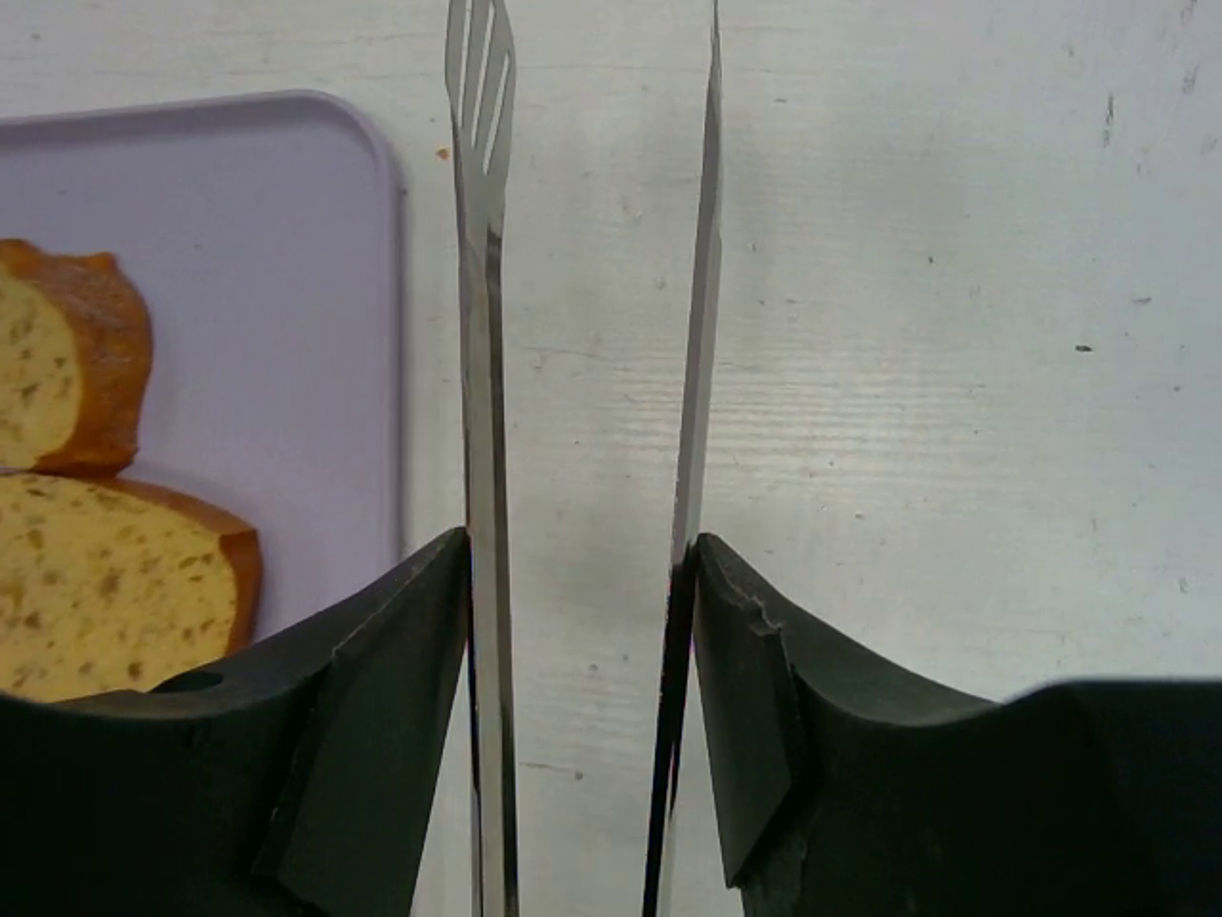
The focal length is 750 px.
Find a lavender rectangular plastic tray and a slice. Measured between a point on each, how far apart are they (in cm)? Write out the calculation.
Lavender rectangular plastic tray: pixel (249, 211), depth ≈ 25.8 cm
Slice: pixel (73, 316), depth ≈ 24.1 cm
Gap across the image ≈ 6.4 cm
Depth gap = 25.8 - 24.1 = 1.7 cm
Straight-line distance = √(gap across the image² + depth gap²) = √(6.4² + 1.7²) = 6.6 cm
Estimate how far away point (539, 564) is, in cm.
24.1
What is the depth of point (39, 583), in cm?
23.7
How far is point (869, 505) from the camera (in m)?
0.226
